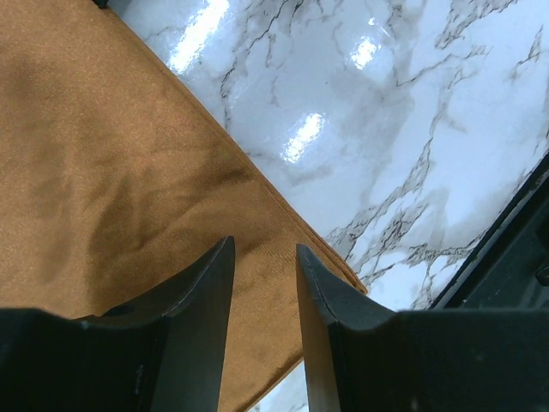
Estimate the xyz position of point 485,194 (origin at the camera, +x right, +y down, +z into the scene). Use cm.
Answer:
(14.0, -1.1, 22.4)

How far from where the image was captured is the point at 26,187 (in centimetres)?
15.7

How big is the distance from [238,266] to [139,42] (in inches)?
4.85

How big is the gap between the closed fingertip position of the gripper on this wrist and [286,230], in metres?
0.047

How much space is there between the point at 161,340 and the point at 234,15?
155 mm

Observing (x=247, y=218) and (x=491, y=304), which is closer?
(x=247, y=218)

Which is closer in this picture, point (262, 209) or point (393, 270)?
point (262, 209)

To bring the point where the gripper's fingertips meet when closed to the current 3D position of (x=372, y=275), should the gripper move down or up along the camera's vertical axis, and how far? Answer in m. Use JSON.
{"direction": "down", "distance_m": 0.024}

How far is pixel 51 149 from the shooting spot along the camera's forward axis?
0.155m

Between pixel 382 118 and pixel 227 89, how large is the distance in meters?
0.089

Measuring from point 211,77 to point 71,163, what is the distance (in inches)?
3.10

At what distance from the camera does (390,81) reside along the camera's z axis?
189 mm

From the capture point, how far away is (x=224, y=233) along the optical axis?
0.184 m

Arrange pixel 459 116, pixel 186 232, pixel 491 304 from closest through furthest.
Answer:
pixel 186 232 → pixel 459 116 → pixel 491 304

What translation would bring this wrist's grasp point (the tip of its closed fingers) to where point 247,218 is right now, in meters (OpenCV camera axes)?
(-0.010, -0.014, 0.036)

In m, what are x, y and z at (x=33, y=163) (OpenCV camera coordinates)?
(-0.113, -0.022, 0.155)

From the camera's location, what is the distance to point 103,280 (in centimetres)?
17.5

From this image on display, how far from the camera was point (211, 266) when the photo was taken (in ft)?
0.361

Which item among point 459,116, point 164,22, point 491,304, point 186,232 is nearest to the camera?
point 164,22

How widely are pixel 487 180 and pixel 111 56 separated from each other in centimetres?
23.3

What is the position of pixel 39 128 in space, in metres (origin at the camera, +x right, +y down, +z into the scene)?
(-0.109, -0.037, 0.152)

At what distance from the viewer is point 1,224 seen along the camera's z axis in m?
0.158

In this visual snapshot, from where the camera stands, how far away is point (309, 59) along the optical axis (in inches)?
6.87

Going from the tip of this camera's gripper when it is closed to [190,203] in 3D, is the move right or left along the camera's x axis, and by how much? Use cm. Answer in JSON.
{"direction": "left", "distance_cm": 3.9}

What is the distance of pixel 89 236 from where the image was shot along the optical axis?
16.9 cm

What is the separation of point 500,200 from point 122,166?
24.0 centimetres

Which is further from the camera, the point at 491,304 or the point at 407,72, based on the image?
the point at 491,304
